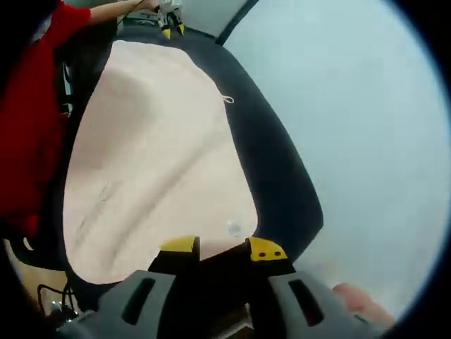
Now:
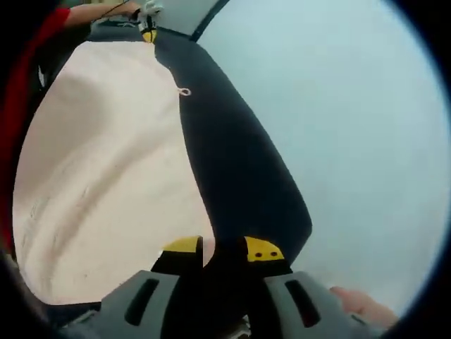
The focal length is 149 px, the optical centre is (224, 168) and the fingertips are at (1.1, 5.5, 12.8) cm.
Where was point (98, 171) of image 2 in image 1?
[164, 166]
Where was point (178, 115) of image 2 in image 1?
[226, 121]
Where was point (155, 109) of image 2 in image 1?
[207, 115]
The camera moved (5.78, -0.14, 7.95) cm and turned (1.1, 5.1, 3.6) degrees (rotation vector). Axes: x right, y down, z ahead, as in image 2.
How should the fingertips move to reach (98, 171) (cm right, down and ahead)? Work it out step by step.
Same point in image 1: (164, 166)
Lens distortion: too large to triangulate
Depth ≈ 14.6 cm
Right of the camera ≈ -16.8 cm
Down from the camera ≈ 0.3 cm
Offset = (right, down, depth) - fingertips = (-16.8, 0.3, 14.6) - (1.1, 5.5, 12.8) = (-17.9, -5.2, 1.8) cm
Between the fingers? no
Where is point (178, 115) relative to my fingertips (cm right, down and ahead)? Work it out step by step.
Same point in image 1: (226, 121)
Lens distortion: too large to triangulate
Depth ≈ 28.0 cm
Right of the camera ≈ -9.3 cm
Down from the camera ≈ -10.9 cm
Offset = (right, down, depth) - fingertips = (-9.3, -10.9, 28.0) - (1.1, 5.5, 12.8) = (-10.4, -16.4, 15.2) cm
Between the fingers? no
